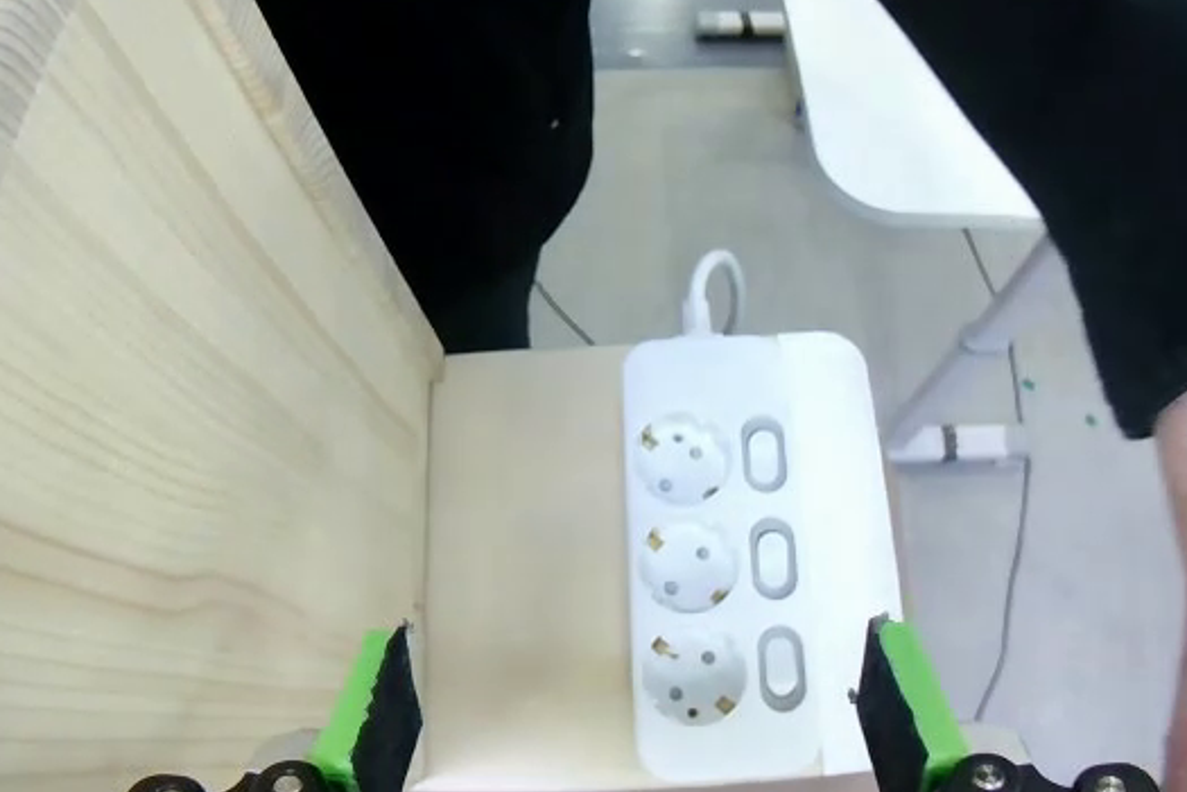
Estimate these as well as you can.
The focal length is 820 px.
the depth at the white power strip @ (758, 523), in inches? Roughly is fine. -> Around 12 inches.
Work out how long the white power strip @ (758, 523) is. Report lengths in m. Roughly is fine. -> That's around 0.17 metres.
